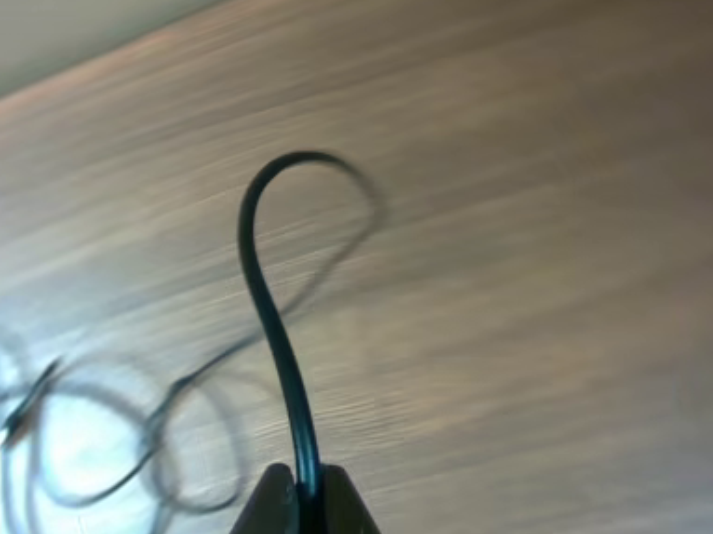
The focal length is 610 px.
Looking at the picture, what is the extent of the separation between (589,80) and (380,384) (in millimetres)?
269

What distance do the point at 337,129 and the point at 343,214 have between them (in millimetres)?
71

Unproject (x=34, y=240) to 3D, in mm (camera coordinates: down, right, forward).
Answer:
(-22, -268, 482)

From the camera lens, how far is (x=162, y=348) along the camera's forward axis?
44.6cm

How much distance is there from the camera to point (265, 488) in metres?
0.081

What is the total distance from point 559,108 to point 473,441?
247 millimetres

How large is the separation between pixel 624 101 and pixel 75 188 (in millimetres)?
432

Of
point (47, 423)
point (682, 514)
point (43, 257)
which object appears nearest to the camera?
point (682, 514)

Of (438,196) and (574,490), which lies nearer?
(574,490)

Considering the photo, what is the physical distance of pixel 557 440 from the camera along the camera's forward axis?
1.314 ft

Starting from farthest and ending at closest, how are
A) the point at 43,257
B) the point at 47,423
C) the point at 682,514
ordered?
the point at 43,257, the point at 47,423, the point at 682,514

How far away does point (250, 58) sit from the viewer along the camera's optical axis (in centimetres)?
49.6

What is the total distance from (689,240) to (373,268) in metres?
0.213

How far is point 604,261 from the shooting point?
1.392ft

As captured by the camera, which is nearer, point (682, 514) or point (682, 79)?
point (682, 514)

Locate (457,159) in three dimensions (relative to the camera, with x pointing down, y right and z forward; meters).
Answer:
(-0.080, 0.073, 0.454)

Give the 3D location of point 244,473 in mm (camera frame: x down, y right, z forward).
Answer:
(145, -79, 418)

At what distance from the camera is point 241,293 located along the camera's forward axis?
0.450m

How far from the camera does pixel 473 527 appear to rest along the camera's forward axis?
1.291 feet

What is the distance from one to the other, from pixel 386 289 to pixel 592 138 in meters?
0.183

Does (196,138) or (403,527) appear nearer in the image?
(403,527)

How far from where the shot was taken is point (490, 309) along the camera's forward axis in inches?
16.75

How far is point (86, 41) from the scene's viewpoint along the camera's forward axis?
51.0 cm
